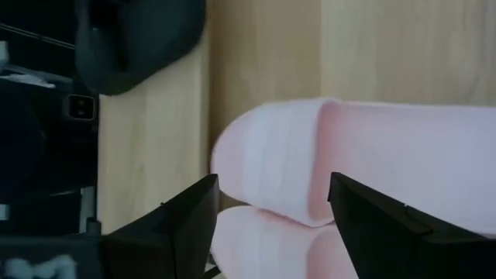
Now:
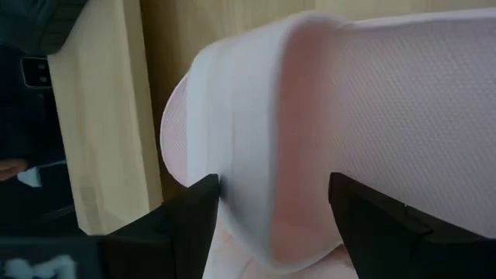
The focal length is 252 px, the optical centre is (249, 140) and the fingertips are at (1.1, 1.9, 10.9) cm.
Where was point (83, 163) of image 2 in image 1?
[125, 181]
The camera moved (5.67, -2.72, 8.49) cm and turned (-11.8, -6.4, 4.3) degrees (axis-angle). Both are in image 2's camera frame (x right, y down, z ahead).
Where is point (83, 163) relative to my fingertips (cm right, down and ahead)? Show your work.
In image 1: (125, 181)
Lens distortion: small
Without the rotation = (125, 181) rotated by (11.8, 6.4, -4.3) degrees = (161, 136)
Shift in x = 161 - 83 = 78 px
Pixels from centre = 161 - 249 = -88 px
Depth = (focal length * move right - pixels from centre * move ahead) / shift = (252 * 5.67 - (-88) * 8.49) / 78 = (1428.84 - (-747.12)) / 78 = 2175.96 / 78 = 27.9 cm
Right of the camera: about -18.6 cm
Down from the camera: about 2.6 cm
Offset = (right, down, depth) - fingertips = (-18.6, 2.6, 27.9) - (1.1, 1.9, 10.9) = (-19.7, 0.7, 17.0) cm
Would the fingertips close on that exact spot? no
